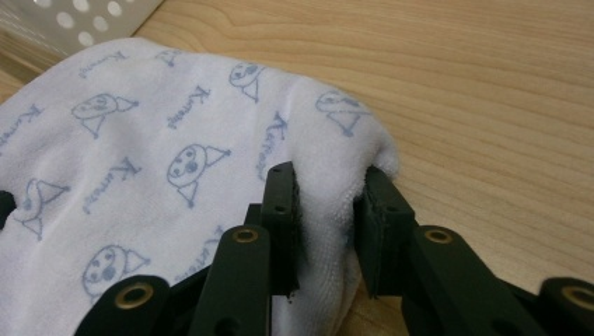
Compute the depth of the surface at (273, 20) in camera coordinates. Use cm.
19.2
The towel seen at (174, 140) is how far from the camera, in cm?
12.5
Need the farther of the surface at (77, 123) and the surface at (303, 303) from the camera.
surface at (77, 123)
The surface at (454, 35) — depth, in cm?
14.7
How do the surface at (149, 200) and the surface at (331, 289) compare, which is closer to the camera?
surface at (331, 289)
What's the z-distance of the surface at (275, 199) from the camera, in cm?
7.6
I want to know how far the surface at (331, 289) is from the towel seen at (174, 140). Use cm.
8.7
